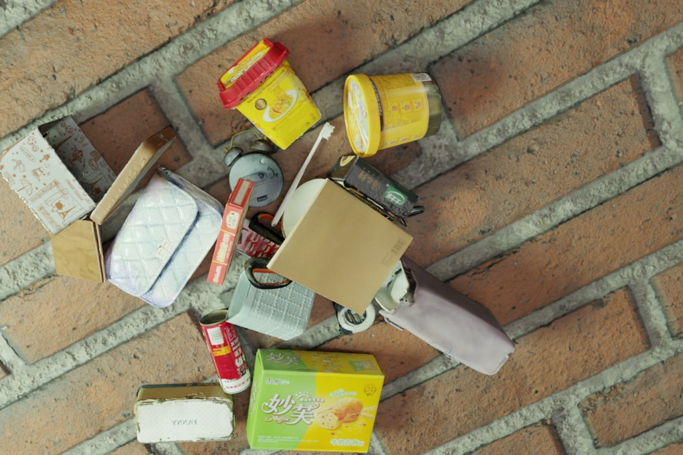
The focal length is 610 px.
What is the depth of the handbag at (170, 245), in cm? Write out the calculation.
Edge pixels: (197, 186), (128, 294)
Physical span ≈ 19.7 cm
Apparent span = √((197 - 128)² + (294 - 186)²) = 128 px
Distance from the camera = focal length · physical span / apparent span = 610 · 19.7 / 128 = 93.9 cm
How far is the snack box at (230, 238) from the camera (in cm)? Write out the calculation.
Edge pixels: (244, 179), (214, 284)
Physical span ≈ 16.2 cm
Apparent span = √((244 - 214)² + (284 - 179)²) = 109 px
Distance from the camera = focal length · physical span / apparent span = 610 · 16.2 / 109 = 90.7 cm
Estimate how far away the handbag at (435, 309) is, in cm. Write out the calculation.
Edge pixels: (386, 283), (507, 359)
Physical span ≈ 22.6 cm
Apparent span = √((507 - 386)² + (359 - 283)²) = 143 px
Distance from the camera = focal length · physical span / apparent span = 610 · 22.6 / 143 = 96.4 cm
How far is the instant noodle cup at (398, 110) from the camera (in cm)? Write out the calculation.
Edge pixels: (343, 115), (441, 115)
Physical span ≈ 14.2 cm
Apparent span = 441 - 343 = 98 px
Distance from the camera = focal length · physical span / apparent span = 610 · 14.2 / 98 = 88.4 cm
